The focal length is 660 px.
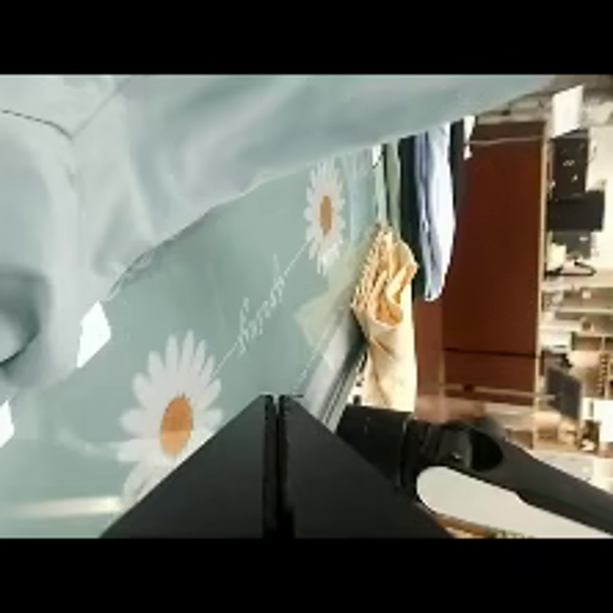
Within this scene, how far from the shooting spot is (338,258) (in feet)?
2.401

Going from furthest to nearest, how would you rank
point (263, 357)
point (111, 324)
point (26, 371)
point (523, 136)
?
point (523, 136) > point (263, 357) > point (111, 324) > point (26, 371)

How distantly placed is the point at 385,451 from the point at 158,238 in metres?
0.395

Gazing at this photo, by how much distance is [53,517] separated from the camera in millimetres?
326

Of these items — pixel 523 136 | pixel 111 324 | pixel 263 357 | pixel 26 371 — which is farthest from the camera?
pixel 523 136

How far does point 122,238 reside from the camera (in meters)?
0.362

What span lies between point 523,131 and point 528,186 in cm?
41.9

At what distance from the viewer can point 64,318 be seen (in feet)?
1.058

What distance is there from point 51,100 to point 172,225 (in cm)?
11.8

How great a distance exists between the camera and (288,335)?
1.993 ft

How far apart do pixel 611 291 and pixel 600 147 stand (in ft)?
3.791

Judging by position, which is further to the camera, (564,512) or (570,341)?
(570,341)

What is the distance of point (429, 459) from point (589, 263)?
5.302 m

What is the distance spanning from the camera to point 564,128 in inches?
208.66

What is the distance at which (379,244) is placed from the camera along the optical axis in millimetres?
882

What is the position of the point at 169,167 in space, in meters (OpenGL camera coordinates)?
(-0.082, 0.083, -0.396)

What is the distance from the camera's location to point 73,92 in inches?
12.60

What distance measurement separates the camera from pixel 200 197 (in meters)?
0.422

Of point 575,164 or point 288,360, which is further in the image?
point 575,164

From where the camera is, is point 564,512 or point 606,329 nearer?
point 564,512

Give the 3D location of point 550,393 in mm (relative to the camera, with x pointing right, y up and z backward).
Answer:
(2041, -729, -5599)

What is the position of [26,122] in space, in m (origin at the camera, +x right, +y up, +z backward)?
(-0.125, 0.082, -0.293)

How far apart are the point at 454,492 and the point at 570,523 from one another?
111mm
